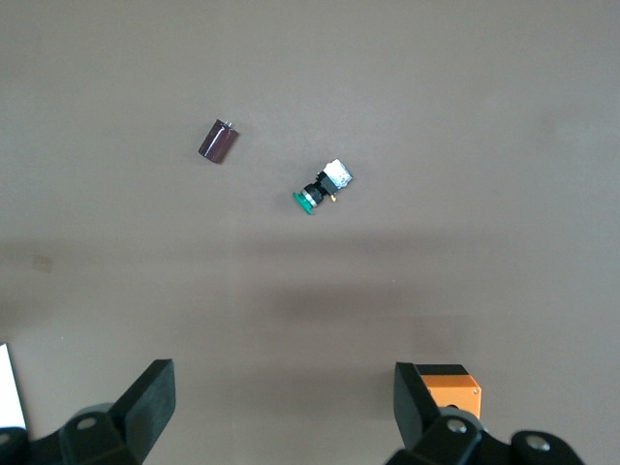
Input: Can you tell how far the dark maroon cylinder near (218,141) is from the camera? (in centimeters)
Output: roughly 49.0 centimeters
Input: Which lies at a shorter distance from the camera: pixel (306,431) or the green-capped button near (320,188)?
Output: the green-capped button near (320,188)
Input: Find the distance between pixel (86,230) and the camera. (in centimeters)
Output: roughly 53.4 centimeters
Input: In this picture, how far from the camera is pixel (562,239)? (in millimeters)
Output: roughly 524 millimeters
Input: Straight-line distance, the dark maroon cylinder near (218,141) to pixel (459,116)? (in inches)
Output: roughly 12.7 inches
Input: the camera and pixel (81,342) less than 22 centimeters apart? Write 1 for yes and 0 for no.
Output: 0
